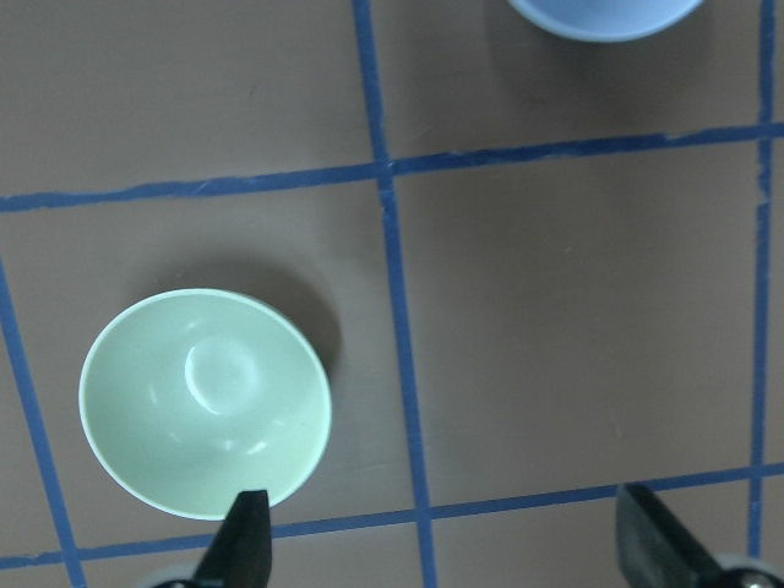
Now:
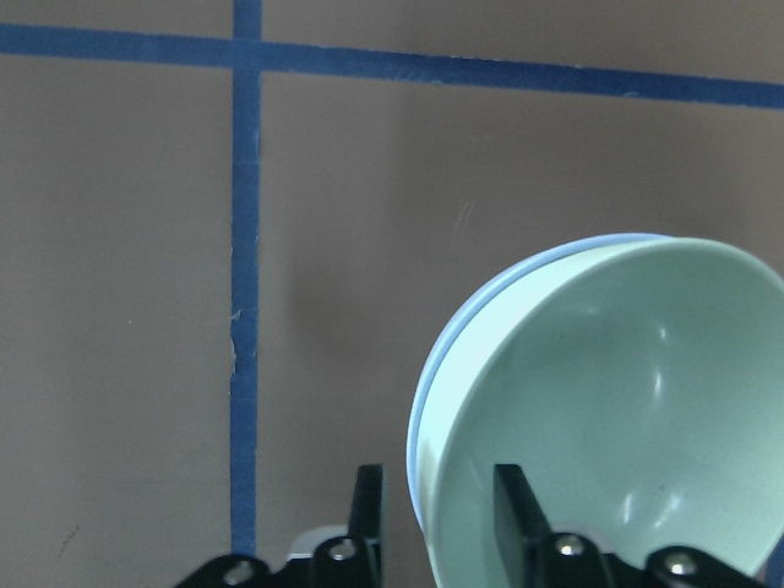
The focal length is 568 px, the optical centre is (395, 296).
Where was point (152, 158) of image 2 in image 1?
out of view
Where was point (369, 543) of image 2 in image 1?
on the gripper
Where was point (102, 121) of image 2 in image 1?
out of view
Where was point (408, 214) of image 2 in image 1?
out of view
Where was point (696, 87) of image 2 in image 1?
out of view
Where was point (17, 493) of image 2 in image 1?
[221, 54]
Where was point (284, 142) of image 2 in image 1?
out of view
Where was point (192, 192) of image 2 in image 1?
out of view
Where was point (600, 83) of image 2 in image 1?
out of view
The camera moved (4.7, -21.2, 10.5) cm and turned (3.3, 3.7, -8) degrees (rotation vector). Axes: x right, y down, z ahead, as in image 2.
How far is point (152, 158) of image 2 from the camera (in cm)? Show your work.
Same point in image 1: out of view, so can't triangulate
Estimated depth ≈ 20.5 cm
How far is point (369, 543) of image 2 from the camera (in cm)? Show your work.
Same point in image 1: it moves with the camera, so can't triangulate
Estimated depth ≈ 11.7 cm
